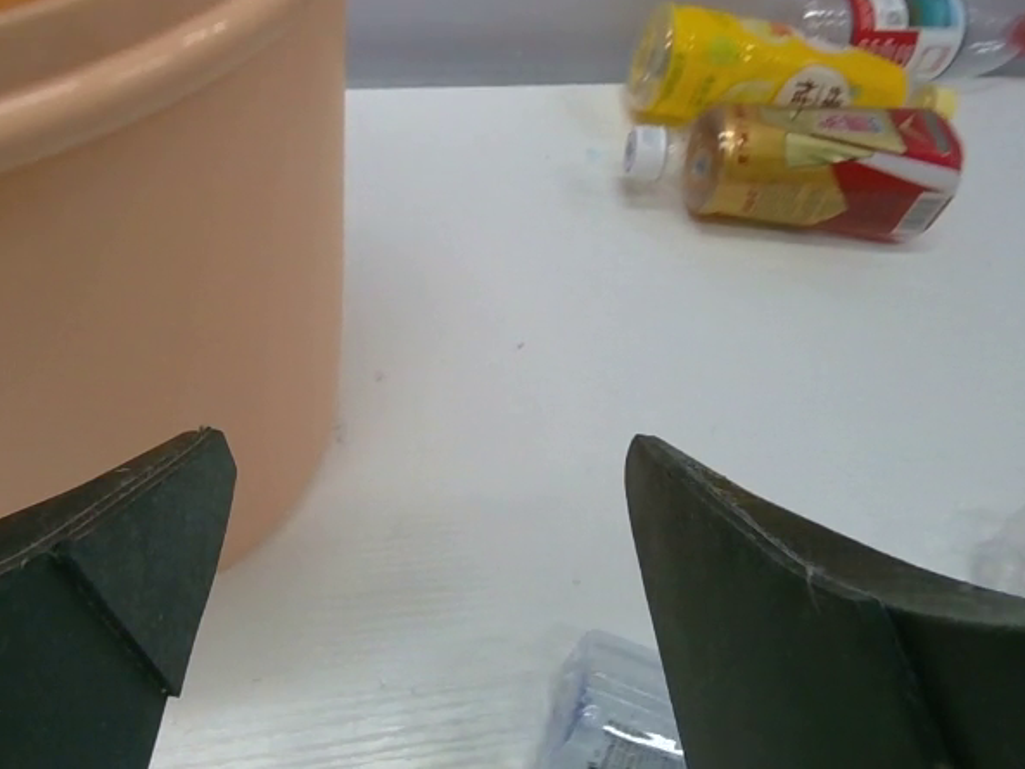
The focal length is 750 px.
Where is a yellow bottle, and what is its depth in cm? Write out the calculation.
Position in the image: (711, 59)
Edge pixels: (631, 63), (896, 63)
Apparent size = 896 − 631 = 265 px
Real size ≈ 17.2 cm
Distance = focal length × real size / apparent size = 750 × 17.2 / 265 = 48.7 cm
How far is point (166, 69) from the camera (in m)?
0.119
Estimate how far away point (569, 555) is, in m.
0.324
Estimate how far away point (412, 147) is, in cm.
47.8
